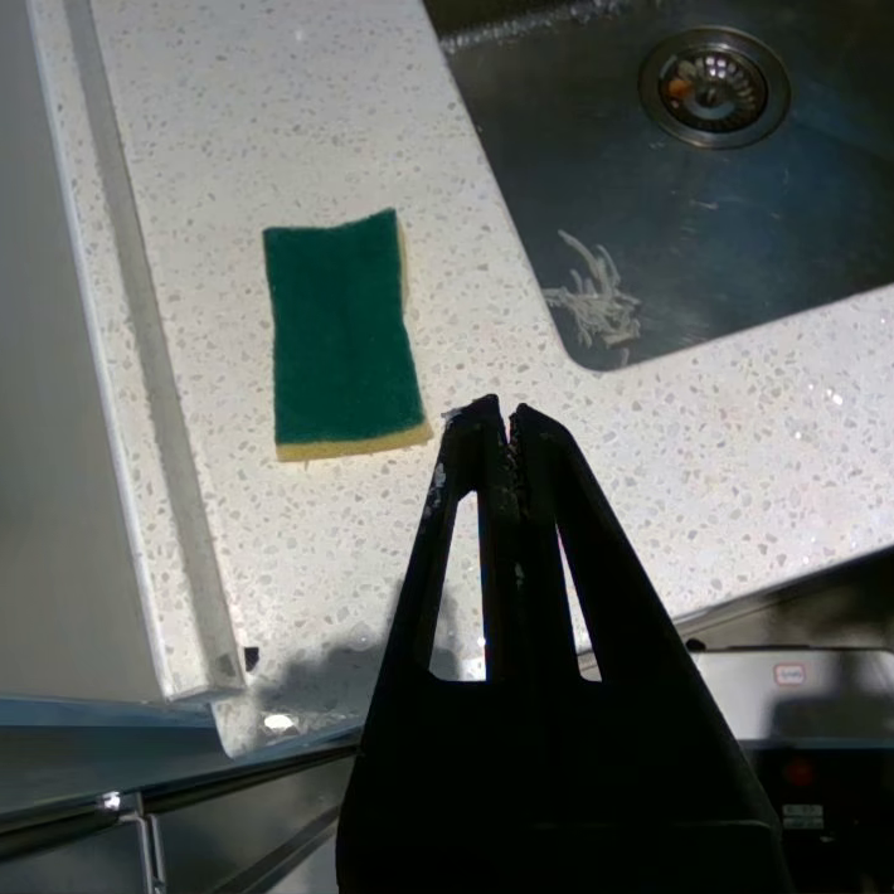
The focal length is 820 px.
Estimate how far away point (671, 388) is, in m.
0.319
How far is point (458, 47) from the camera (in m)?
0.660
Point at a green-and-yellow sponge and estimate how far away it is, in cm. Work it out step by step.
Pixel: (344, 333)
Edge pixels: (272, 348), (405, 327)
Span in pixels = √((405 - 272)² + (348 - 327)²) = 135 px
Physical span ≈ 5.4 cm
Depth = focal length · physical span / span in pixels = 820 · 5.4 / 135 = 32.8 cm
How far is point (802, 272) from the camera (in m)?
0.571
